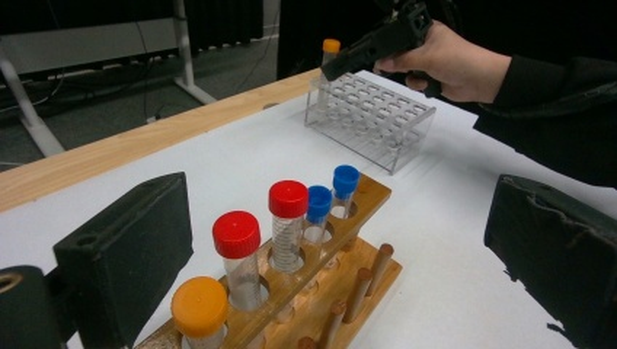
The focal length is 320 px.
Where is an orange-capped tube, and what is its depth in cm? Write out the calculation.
Pixel: (200, 306)
Endpoints: (172, 312), (226, 312)
Apparent span = 226 - 172 = 54 px
Real span ~ 2.1 cm
Distance = focal length * real span / apparent span = 320 * 2.1 / 54 = 12.4 cm
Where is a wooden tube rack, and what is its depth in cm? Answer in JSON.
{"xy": [248, 323], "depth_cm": 15.8}
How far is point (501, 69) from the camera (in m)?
0.339
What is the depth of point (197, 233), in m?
0.302
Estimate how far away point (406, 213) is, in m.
0.355
